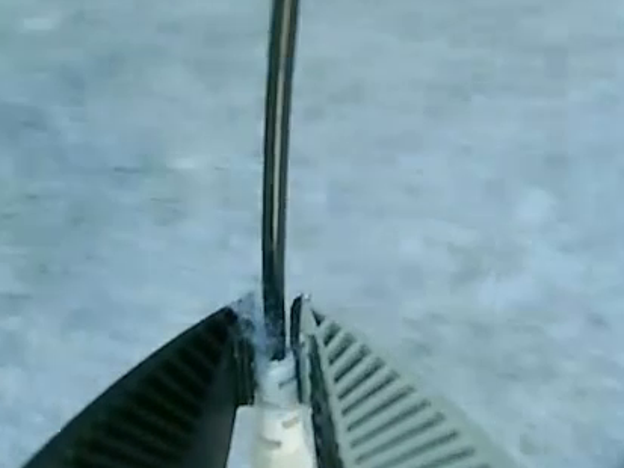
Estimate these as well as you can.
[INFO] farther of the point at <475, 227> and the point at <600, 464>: the point at <600, 464>
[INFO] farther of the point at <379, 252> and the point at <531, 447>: the point at <531, 447>
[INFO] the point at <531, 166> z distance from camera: 6.3 inches
